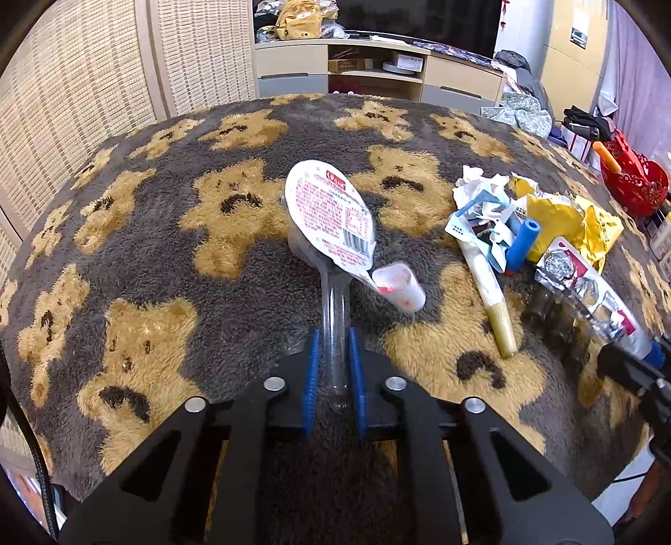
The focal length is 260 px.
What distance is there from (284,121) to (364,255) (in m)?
0.24

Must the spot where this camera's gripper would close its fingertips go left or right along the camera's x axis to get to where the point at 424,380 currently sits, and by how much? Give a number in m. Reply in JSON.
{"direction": "right", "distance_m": 0.042}

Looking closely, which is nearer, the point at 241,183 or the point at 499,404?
the point at 499,404

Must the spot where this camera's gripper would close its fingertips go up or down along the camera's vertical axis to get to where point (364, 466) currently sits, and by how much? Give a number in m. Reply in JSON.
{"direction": "down", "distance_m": 0.049}

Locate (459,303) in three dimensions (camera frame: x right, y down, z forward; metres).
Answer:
(0.070, 0.019, 0.135)

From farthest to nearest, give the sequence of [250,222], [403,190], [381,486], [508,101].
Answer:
1. [508,101]
2. [403,190]
3. [250,222]
4. [381,486]

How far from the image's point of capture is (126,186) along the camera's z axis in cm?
20.9

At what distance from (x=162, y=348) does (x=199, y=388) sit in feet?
0.11

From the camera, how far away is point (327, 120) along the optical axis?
27.9 cm

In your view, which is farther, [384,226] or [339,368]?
[384,226]

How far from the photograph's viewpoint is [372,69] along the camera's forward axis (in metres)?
1.12

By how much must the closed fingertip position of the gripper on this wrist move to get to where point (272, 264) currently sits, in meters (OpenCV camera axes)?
(-0.037, -0.038, 0.017)

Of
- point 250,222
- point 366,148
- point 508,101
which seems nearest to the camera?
point 250,222

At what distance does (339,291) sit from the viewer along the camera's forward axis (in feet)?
0.41

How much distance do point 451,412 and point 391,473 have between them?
0.05m

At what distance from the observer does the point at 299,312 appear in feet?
0.43

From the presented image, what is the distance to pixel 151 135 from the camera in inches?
11.69

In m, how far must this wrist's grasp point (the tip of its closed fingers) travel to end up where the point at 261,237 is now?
0.08

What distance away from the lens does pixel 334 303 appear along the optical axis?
12.2 centimetres

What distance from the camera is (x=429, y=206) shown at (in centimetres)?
18.4

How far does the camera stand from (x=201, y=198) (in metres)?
0.18

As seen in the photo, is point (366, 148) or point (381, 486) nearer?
point (381, 486)

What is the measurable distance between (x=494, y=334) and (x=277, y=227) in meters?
0.15

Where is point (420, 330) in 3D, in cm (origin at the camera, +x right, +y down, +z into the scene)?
(4.3, 3.1, 12.6)

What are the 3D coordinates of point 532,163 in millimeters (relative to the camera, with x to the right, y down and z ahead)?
(275, -150, 262)

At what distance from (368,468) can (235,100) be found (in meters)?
0.98
